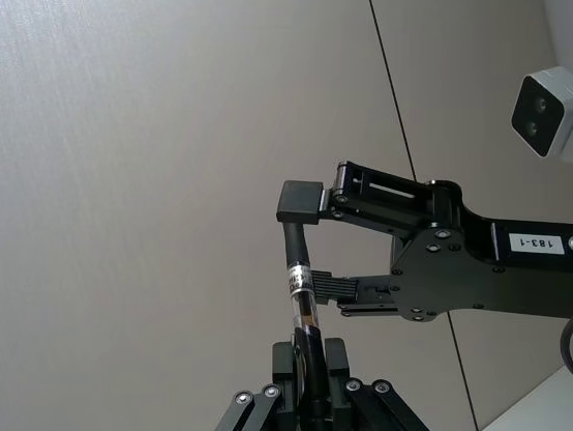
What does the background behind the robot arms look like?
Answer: It is a plain, greyish-beige surface with a thin dark line running across it.
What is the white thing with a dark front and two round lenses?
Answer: It looks like a camera
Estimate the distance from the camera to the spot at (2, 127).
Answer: roughly 34.6 cm
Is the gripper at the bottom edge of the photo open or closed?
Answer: Closed around an object
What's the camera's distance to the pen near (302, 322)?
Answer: roughly 16.5 cm
